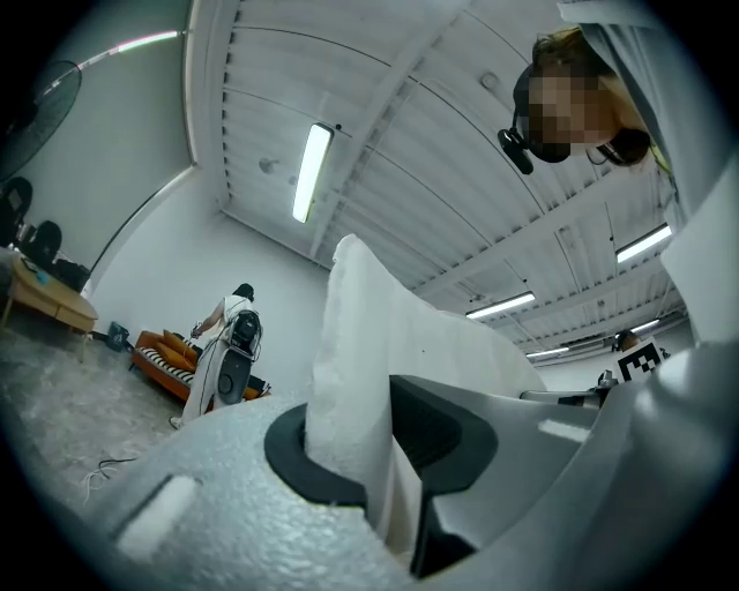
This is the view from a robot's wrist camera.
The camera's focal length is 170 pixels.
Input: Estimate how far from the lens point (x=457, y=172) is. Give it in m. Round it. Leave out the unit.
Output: 1.35
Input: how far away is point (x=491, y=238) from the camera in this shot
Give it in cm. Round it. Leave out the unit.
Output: 180
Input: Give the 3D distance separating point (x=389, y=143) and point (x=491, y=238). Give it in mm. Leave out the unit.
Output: 1533
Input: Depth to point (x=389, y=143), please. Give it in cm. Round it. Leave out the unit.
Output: 131
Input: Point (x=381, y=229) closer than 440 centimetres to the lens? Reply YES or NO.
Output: YES
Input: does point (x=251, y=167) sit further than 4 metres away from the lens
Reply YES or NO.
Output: NO
